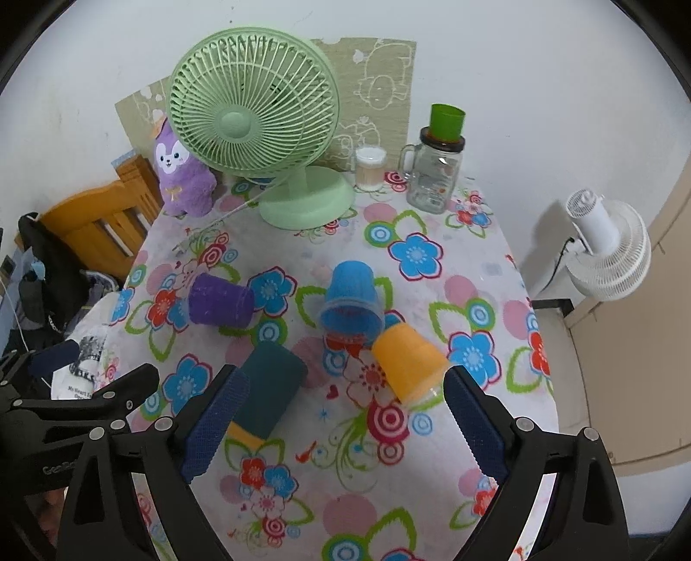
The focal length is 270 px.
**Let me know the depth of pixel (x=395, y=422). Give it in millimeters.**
~269 millimeters

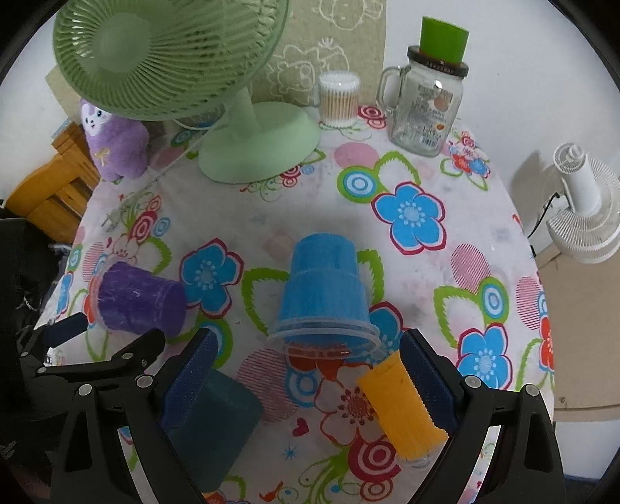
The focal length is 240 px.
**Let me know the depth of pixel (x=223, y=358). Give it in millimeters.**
~192 millimeters

